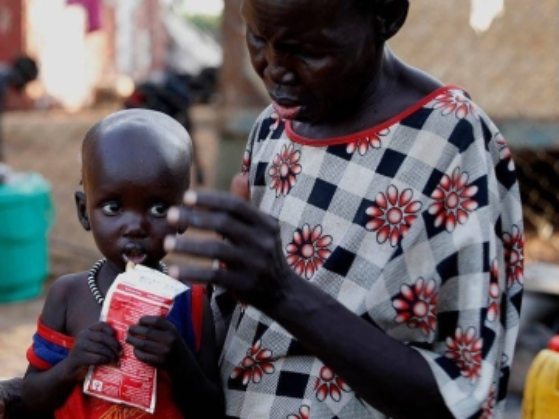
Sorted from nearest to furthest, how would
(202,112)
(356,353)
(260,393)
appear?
(356,353) < (260,393) < (202,112)

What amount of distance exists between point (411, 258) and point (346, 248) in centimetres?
11

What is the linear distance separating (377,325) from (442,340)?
0.10m

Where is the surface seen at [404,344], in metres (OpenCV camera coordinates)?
(0.20, 0.21, 1.54)

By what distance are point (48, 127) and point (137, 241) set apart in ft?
37.3

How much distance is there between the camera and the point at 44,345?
1879 millimetres

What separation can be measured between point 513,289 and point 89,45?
1549 cm

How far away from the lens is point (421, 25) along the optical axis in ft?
23.8

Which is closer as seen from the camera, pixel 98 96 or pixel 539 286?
pixel 539 286

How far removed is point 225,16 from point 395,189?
545 cm

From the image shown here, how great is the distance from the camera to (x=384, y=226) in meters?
1.59

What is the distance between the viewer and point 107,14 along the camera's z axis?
1753 cm

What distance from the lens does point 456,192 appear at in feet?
5.10

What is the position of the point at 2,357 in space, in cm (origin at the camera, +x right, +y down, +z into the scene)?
(-144, 77, 500)

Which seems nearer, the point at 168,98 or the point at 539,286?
the point at 539,286

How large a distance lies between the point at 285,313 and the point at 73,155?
10.1 meters

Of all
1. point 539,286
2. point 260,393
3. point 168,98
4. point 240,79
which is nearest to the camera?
point 260,393

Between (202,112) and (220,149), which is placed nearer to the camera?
(220,149)

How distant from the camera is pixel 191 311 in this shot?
6.02 ft

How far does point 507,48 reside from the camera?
23.1 feet

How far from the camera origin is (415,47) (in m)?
7.23

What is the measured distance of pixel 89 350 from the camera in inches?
66.4

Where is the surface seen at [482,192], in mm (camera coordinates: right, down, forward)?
(315, -27, 1547)
